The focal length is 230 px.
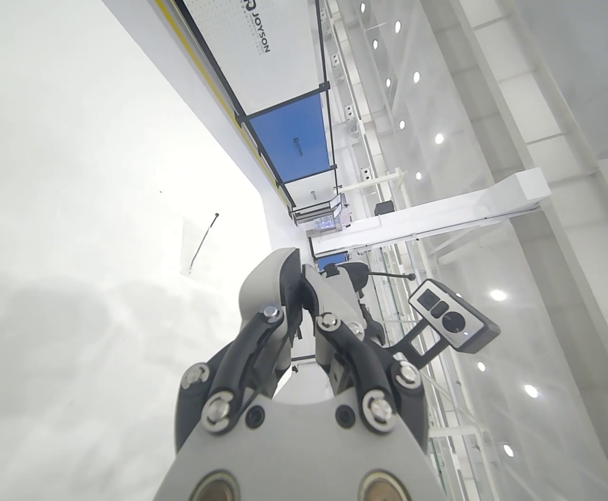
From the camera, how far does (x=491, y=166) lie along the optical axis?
334.2 cm

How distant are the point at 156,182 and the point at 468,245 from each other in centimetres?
505.2

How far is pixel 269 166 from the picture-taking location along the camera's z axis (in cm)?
286.5

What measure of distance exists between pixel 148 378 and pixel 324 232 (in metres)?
4.319

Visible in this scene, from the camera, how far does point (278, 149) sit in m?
2.611

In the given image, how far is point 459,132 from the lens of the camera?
360.1cm

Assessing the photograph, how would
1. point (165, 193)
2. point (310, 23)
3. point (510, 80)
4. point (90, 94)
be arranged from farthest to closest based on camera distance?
1. point (510, 80)
2. point (310, 23)
3. point (165, 193)
4. point (90, 94)

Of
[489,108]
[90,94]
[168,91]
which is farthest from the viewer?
[489,108]

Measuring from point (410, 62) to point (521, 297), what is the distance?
188.22 inches

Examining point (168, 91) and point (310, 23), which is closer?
point (168, 91)

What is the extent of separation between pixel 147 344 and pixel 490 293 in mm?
4956

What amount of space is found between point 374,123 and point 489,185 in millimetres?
2935

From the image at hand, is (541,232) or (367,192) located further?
(367,192)

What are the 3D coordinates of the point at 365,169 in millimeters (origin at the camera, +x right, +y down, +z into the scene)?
(1482, -2205, 4883)

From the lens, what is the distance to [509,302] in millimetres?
3407

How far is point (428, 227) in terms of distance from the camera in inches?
134.04

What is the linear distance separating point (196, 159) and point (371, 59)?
6594mm

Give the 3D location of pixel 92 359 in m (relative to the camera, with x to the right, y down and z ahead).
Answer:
(-0.169, 0.077, 0.170)

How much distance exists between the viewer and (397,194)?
15.898 ft

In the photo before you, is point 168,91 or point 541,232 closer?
point 168,91

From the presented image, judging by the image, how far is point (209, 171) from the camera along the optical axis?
418 millimetres

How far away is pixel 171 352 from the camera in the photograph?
0.244 meters

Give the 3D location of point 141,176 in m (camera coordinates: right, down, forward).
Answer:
(-0.197, -0.109, 0.261)
